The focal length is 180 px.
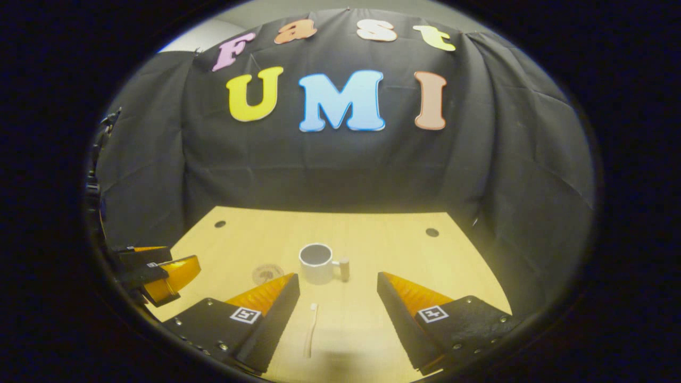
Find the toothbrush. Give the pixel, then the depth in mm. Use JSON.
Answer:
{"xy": [310, 330], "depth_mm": 287}

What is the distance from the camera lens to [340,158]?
0.720 metres

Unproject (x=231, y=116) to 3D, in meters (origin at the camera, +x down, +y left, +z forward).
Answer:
(-0.544, 0.542, 0.675)

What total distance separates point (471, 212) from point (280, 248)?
0.942 m

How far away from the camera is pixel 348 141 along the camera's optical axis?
67.9cm

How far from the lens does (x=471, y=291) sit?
12.61 inches

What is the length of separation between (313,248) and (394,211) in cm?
53.0

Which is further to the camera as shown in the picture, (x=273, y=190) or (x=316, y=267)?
(x=273, y=190)

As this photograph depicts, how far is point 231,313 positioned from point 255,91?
3.146ft

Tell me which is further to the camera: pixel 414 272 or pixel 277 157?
pixel 277 157

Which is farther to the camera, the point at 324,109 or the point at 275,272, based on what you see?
the point at 324,109

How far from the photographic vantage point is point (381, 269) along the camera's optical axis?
460mm

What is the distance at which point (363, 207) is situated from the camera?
0.816 meters

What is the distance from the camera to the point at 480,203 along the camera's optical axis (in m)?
0.706

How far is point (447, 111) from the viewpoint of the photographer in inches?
21.33

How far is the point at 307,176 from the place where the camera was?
782mm

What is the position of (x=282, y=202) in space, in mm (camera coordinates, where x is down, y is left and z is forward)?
(-35, 269, 868)

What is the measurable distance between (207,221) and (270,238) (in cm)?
40.3
